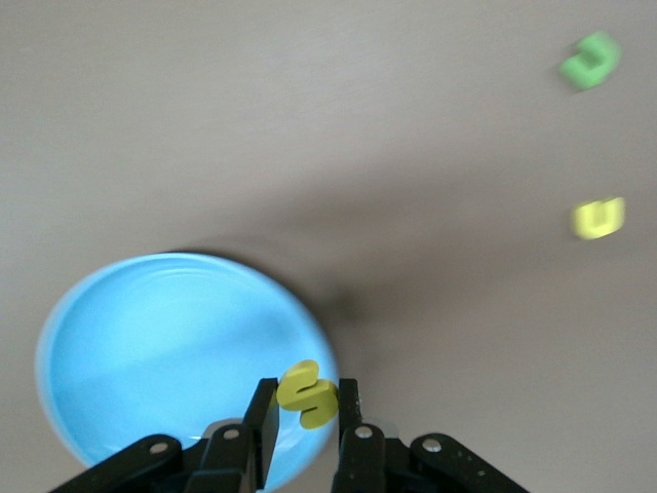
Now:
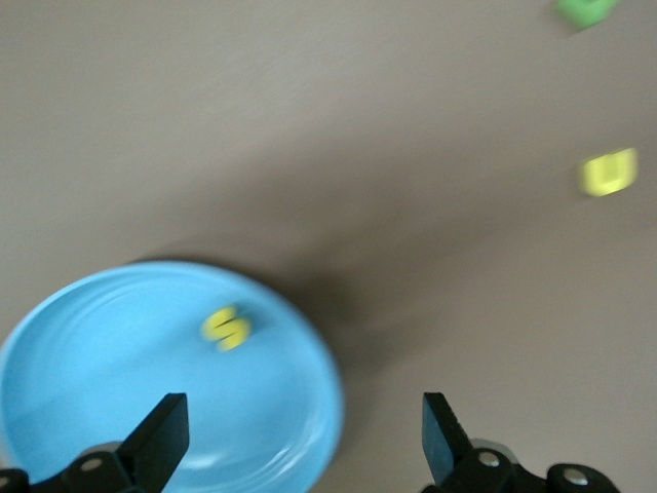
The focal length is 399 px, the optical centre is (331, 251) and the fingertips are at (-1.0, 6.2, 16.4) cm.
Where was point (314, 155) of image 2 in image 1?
[336, 178]
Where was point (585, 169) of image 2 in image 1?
[578, 213]
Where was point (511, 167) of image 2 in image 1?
[510, 205]
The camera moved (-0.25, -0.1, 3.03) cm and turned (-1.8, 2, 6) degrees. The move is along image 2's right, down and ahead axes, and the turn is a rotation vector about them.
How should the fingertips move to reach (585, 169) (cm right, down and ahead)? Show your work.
In image 1: (578, 213)
Lens distortion: small
Corrected for the turn = (578, 213) rotated by (1.8, -2, -6) degrees = (554, 177)
Parallax in x = 554 - 585 = -31 px
Pixels from centre = 554 - 331 = 223 px
Depth = (focal length · move right - pixels from centre · move ahead) / parallax = (399 · (-0.25) - 223 · 3.03) / (-31) = (-99.75 - 675.69) / (-31) = -775.44 / (-31) = 25.0 cm
Right of the camera ≈ 16.1 cm
Down from the camera ≈ -5.2 cm
Offset = (right, down, depth) - fingertips = (16.1, -5.2, 25.0) - (-1.0, 6.2, 16.4) = (17.1, -11.4, 8.6) cm
If I closed now, would that point be between the fingertips? no
